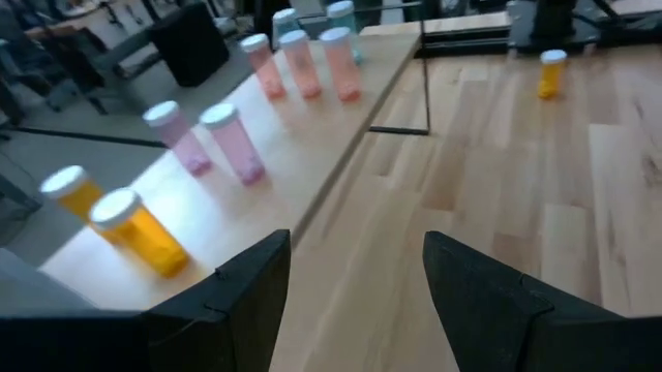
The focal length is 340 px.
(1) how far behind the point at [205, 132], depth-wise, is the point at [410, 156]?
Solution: Depth difference is 0.111m.
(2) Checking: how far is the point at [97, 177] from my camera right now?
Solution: Looks like 2.370m.
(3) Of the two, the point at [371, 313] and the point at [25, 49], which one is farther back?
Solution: The point at [25, 49] is deeper.
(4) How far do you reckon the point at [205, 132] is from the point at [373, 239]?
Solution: My estimate is 0.217m.
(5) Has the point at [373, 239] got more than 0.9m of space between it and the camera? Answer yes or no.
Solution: No
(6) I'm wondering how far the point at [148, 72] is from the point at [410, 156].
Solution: roughly 4.100m
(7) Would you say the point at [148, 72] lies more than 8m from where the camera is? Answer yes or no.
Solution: No
